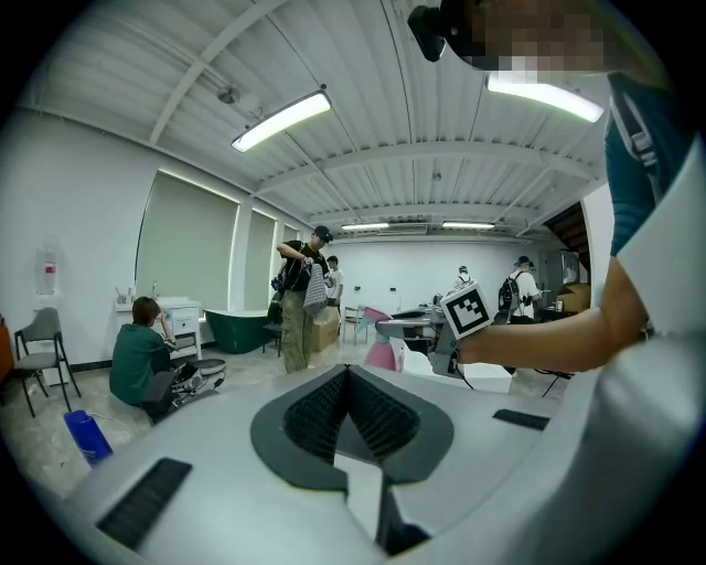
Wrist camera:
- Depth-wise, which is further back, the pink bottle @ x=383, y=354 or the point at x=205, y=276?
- the point at x=205, y=276
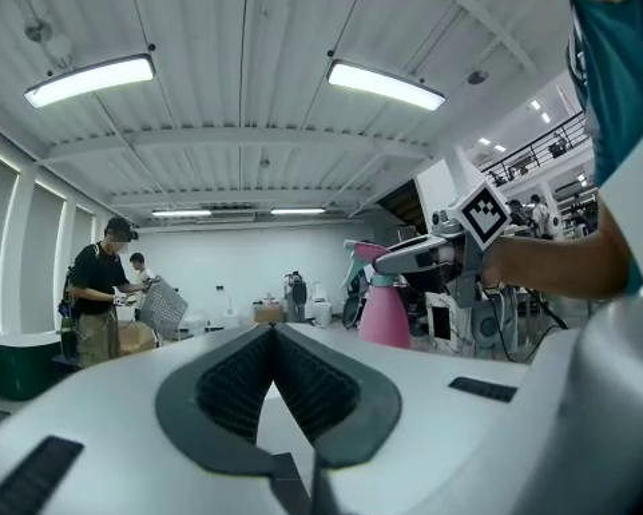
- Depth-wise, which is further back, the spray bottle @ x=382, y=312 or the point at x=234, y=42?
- the point at x=234, y=42
